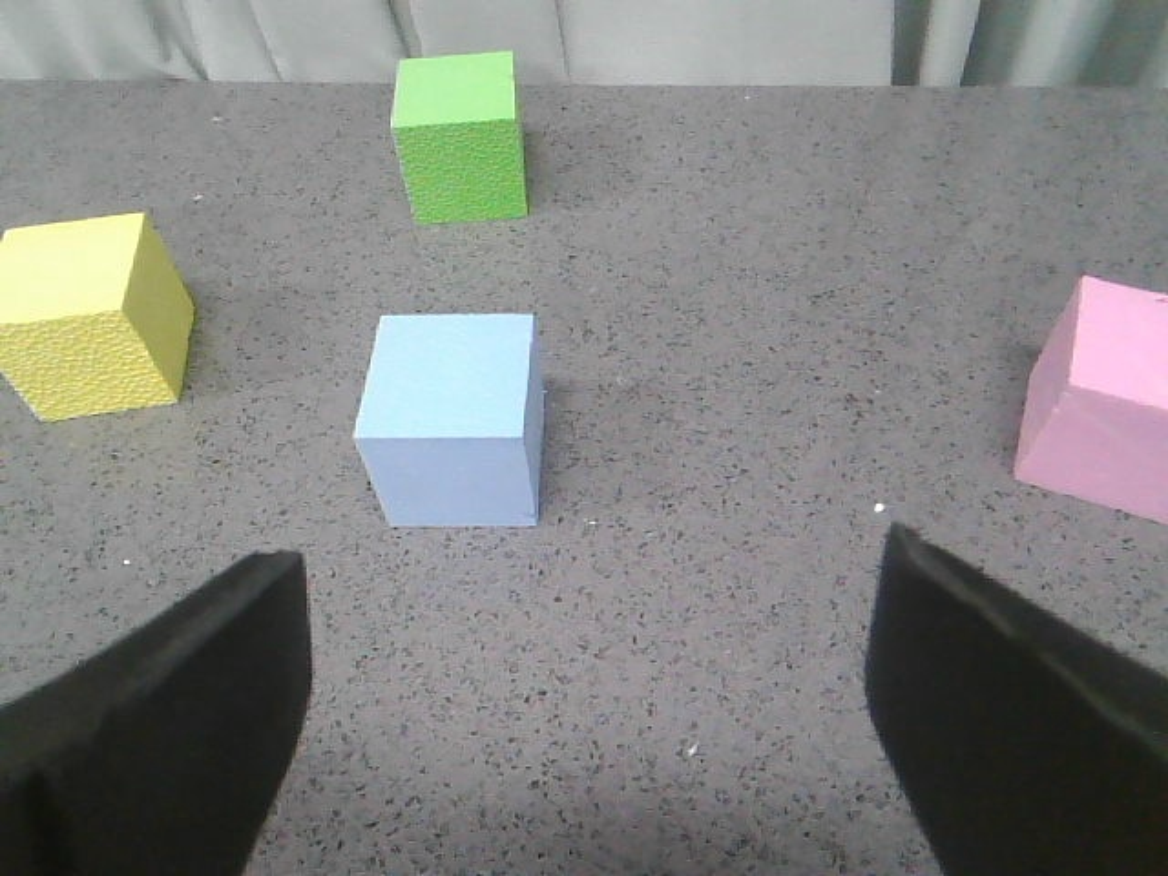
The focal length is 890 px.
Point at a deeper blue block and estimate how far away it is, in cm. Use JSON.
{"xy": [451, 417], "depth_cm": 31.6}
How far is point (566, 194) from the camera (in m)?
0.493
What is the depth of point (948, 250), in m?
0.448
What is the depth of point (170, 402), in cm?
40.5
